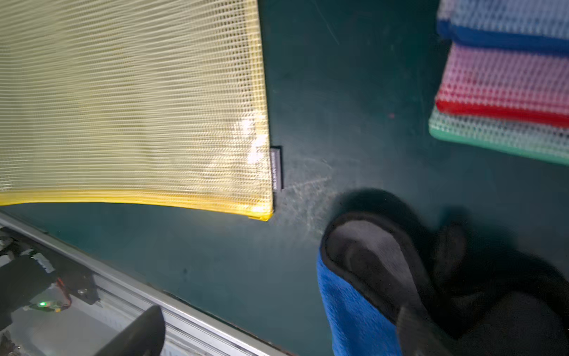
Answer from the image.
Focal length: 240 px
Question: Estimate how far from the lens point (175, 40) is.
[A] 0.289 meters
[B] 0.186 meters
Answer: [B]

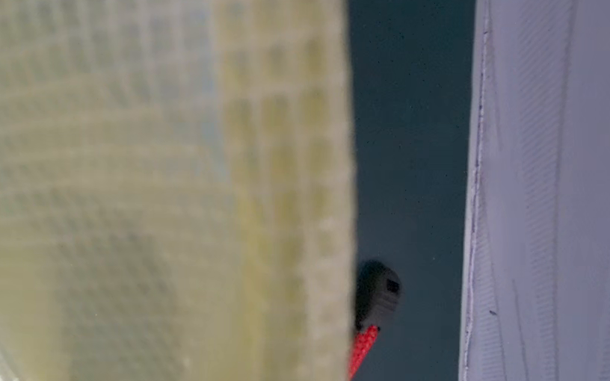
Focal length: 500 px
Question: Estimate how far from the lens point (545, 320) is.
[A] 0.388 meters
[B] 0.237 meters
Answer: [B]

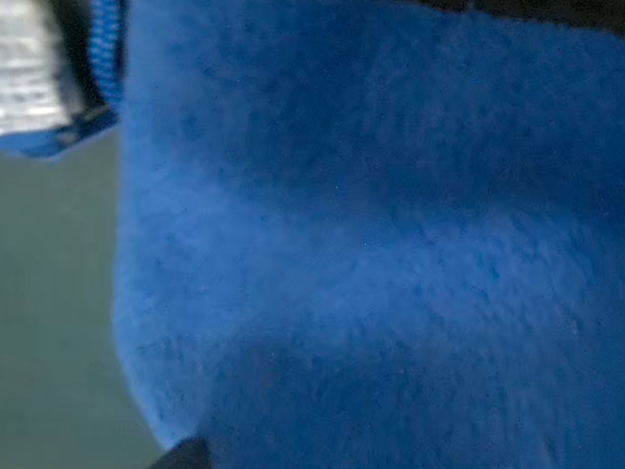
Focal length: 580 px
Question: Estimate how far from the lens point (112, 232) is.
[A] 0.212 meters
[B] 0.138 meters
Answer: [B]

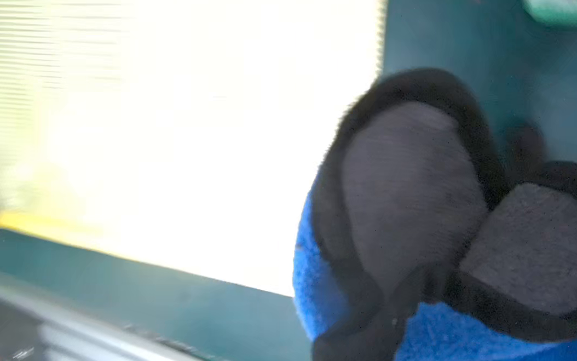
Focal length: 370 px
Question: Estimate how far from the lens point (103, 178) is.
[A] 0.093 meters
[B] 0.290 meters
[C] 0.136 meters
[D] 0.199 meters
Answer: [B]

